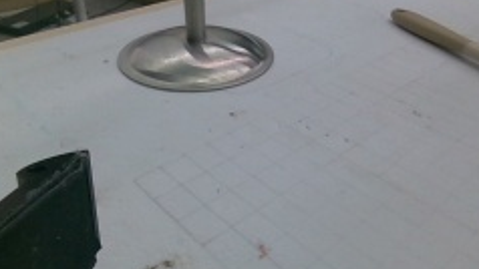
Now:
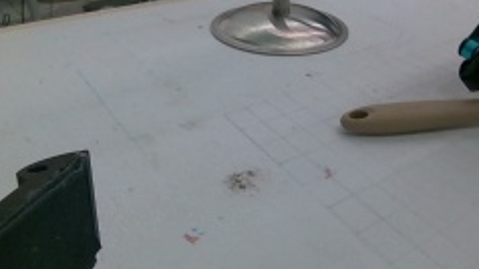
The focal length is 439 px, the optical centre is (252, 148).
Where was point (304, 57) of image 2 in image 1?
[227, 90]
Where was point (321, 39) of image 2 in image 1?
[245, 65]
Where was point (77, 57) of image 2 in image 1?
out of view
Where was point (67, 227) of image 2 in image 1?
on the gripper
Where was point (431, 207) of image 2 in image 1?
out of view
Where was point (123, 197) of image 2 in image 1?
out of view
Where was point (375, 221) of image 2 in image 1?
out of view
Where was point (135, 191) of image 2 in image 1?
out of view
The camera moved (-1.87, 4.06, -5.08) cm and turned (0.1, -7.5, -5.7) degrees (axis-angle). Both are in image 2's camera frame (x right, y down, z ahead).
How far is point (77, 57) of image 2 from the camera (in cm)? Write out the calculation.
Same point in image 1: out of view, so can't triangulate
Depth by eye: about 41.4 cm
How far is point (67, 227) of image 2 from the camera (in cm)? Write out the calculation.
Same point in image 1: it moves with the camera, so can't triangulate
Depth by eye: about 7.9 cm
